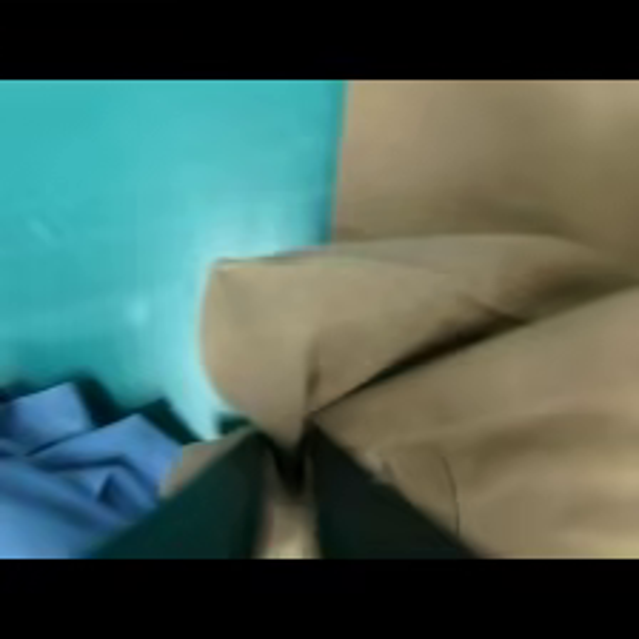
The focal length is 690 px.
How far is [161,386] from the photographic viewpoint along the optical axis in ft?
0.96

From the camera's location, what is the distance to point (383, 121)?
26.7 centimetres

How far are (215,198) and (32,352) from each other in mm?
104

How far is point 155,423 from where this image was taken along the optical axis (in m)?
0.29

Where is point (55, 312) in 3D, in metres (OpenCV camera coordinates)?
(-0.105, -0.008, 0.296)

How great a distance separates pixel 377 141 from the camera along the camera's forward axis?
0.878 ft

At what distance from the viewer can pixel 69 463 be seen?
0.28 metres

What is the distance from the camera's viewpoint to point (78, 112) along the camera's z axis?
29.2cm

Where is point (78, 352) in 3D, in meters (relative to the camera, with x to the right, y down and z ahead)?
(-0.095, 0.009, 0.296)

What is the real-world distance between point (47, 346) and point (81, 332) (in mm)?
17

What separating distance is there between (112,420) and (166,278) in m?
0.07

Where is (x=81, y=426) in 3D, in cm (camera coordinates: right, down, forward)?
(-9.0, 4.0, 28.4)

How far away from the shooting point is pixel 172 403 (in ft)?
0.96

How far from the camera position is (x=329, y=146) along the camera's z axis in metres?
0.28

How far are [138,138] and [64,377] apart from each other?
4.24 inches

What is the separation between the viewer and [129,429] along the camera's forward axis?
0.28m

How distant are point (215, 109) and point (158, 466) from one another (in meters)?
0.15

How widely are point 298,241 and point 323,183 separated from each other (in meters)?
0.03
